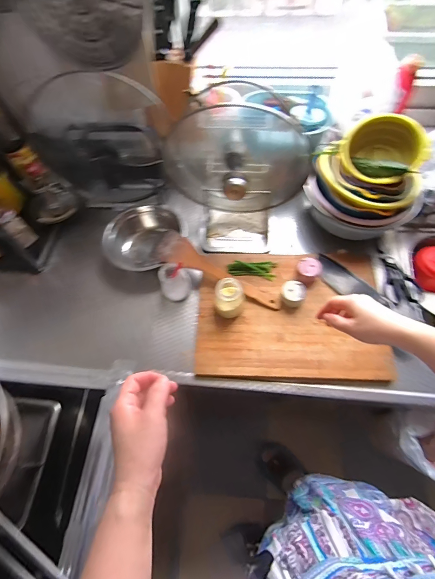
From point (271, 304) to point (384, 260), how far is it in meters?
0.312

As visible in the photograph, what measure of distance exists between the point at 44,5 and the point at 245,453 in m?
1.497

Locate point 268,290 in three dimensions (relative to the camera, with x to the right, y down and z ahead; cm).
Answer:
(11.7, 0.2, 73.4)

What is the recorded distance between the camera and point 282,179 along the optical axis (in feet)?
2.529

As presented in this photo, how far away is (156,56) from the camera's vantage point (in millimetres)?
713

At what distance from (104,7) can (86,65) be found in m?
0.123

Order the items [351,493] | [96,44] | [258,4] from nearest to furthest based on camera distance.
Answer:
[351,493] → [96,44] → [258,4]

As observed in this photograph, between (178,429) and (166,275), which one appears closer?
(166,275)

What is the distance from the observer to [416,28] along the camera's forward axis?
0.875 meters

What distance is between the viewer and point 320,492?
1.841 ft

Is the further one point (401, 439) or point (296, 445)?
point (296, 445)

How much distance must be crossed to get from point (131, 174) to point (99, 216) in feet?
0.812

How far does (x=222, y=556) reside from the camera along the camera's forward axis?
1215 millimetres

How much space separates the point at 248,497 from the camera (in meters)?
1.294

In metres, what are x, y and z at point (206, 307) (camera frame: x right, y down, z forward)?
(-0.025, 0.039, 0.717)

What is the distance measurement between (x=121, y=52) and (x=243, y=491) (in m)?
1.492

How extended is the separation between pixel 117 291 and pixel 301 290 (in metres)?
0.451

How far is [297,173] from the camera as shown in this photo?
0.749 meters

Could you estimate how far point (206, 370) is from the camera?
0.660 metres

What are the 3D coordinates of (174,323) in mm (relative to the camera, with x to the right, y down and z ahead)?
(-99, 79, 738)

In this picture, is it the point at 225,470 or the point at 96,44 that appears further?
the point at 225,470

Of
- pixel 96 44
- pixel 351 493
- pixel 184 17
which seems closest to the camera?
pixel 351 493

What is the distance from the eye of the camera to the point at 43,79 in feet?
2.311
